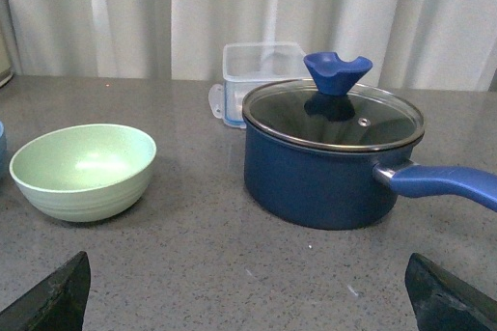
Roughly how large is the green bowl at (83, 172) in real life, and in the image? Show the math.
Physical size ≈ 12.1 cm
Edges: (11, 173), (151, 173)
Apparent size = 151 − 11 = 140 px
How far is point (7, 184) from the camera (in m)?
0.41
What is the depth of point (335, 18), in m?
0.68
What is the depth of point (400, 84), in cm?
72.3
